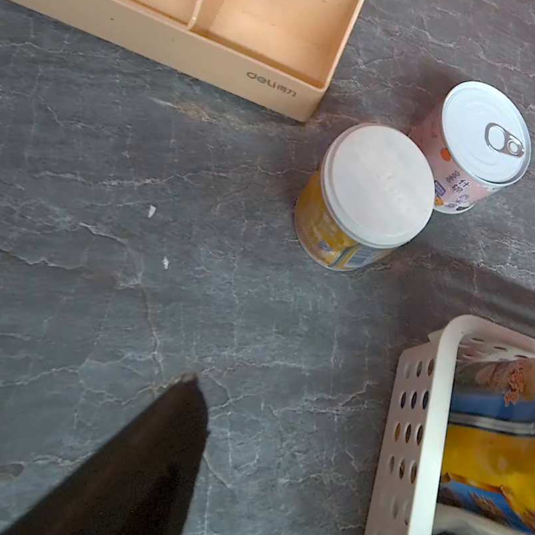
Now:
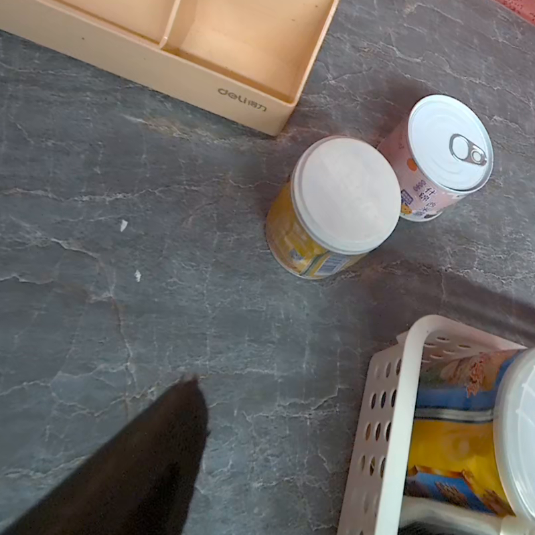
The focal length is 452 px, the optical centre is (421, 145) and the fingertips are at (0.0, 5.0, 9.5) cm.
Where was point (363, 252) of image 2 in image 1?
[394, 246]
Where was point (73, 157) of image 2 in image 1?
[102, 141]
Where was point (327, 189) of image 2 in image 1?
[359, 179]
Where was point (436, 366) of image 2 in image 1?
[471, 368]
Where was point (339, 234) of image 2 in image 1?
[370, 226]
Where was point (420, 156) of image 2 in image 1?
[455, 146]
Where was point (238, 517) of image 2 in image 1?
[264, 514]
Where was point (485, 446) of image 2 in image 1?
[527, 463]
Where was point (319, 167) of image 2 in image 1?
[349, 155]
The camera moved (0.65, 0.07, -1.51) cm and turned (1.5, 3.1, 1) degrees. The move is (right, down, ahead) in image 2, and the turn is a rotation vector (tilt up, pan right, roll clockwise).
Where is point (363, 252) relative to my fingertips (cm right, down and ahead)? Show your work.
Same point in image 1: (394, 246)
Lens distortion: small
Without the rotation = (394, 246) rotated by (-1.5, -3.1, -1) degrees = (371, 260)
Shift in x = 371 - 363 = 8 px, too small to triangulate
Depth by eye ≈ 25.8 cm
Right of the camera ≈ -3.3 cm
Down from the camera ≈ 5.7 cm
Offset = (right, down, depth) - fingertips = (-3.3, 5.7, 25.8) - (0.0, 5.0, 9.5) = (-3.3, 0.7, 16.3) cm
If I closed now, would that point be between the fingertips? no
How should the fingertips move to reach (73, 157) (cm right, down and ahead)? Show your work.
Same point in image 1: (102, 141)
Lens distortion: small
Without the rotation = (102, 141) rotated by (-1.5, -3.1, -1) degrees = (64, 159)
Shift in x = 64 - 73 = -9 px, too small to triangulate
Depth by eye ≈ 26.3 cm
Right of the camera = (x - centre x) × depth / focal length = (73 - 421) × 26.3 / 452 = -20.2 cm
Down from the camera = (y - centre y) × depth / focal length = (157 - 145) × 26.3 / 452 = 0.7 cm
Offset = (right, down, depth) - fingertips = (-20.2, 0.7, 26.3) - (0.0, 5.0, 9.5) = (-20.2, -4.3, 16.8) cm
If I closed now, would that point be between the fingertips? no
